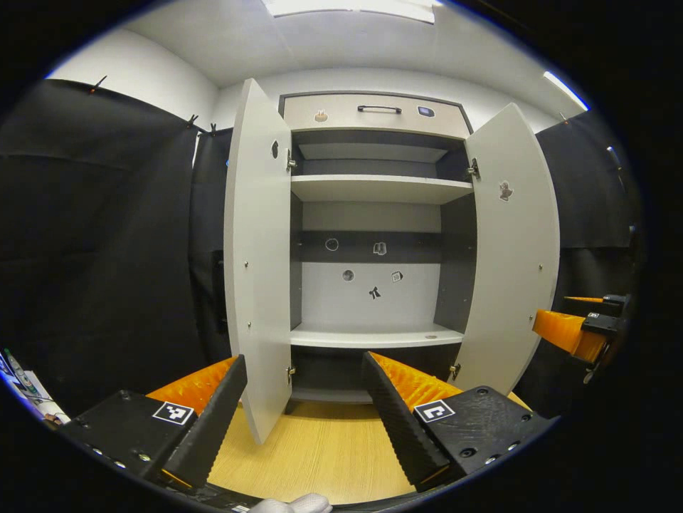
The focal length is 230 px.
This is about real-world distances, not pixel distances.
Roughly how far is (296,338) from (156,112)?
1.204 metres

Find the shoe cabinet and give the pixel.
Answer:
[377, 114]

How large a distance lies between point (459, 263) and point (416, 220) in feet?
0.799

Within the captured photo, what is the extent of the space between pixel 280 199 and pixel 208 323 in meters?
0.897

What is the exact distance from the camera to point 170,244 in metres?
0.773

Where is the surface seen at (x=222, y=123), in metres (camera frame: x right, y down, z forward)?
(-0.674, -0.923, 1.011)

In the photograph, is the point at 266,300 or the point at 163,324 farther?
the point at 163,324

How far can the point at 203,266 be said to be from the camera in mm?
935

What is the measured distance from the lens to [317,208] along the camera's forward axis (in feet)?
2.511

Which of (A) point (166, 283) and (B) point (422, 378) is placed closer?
(B) point (422, 378)

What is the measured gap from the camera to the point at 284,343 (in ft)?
1.603

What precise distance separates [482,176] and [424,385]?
0.525m

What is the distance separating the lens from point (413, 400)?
0.086 meters

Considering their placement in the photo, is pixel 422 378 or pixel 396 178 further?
pixel 396 178

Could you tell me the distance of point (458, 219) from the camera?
612 millimetres

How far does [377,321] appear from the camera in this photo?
792mm

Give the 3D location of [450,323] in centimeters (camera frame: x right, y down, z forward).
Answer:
(35.2, 23.2, 63.5)

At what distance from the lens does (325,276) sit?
780 mm

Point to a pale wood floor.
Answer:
(317, 456)
